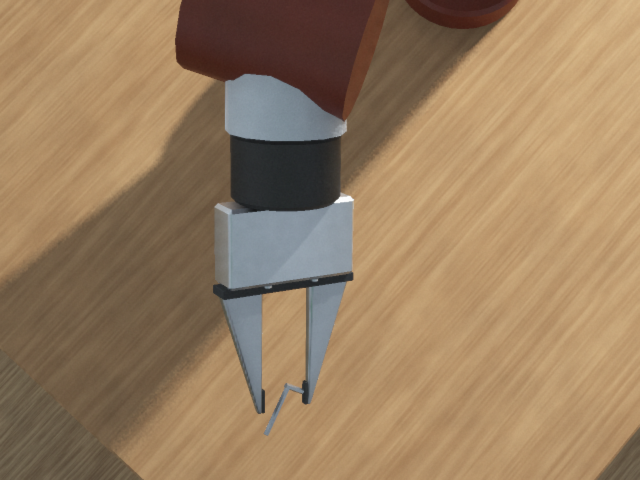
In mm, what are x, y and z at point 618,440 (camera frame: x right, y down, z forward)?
(262, 176, 1035)

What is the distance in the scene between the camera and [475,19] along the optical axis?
1107mm

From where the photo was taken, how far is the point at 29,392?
1.68m

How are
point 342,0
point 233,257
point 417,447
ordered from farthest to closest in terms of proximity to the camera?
1. point 417,447
2. point 233,257
3. point 342,0

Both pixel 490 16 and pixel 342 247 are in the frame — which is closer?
pixel 342 247

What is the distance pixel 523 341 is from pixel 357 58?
0.45 m

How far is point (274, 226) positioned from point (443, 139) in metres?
0.40

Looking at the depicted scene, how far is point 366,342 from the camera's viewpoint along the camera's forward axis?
1058 millimetres

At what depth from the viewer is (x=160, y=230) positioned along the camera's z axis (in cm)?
108.5

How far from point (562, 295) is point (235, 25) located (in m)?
0.50

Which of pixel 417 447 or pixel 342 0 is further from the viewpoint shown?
pixel 417 447

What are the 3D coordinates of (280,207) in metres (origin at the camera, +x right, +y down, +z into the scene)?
(-0.024, -0.020, 0.720)

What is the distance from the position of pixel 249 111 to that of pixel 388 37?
44.9 centimetres

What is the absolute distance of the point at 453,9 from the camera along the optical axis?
1.10 m

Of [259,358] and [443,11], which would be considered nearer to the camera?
[259,358]

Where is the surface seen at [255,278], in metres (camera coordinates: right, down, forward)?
(-0.041, 0.024, 0.743)

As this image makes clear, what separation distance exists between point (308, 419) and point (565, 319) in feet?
0.81

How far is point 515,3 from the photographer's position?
1126mm

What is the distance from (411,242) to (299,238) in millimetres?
342

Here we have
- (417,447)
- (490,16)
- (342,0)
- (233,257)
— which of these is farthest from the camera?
(490,16)

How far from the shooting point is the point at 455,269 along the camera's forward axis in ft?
3.52

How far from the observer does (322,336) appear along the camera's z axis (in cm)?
79.0

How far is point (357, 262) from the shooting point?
3.530 ft
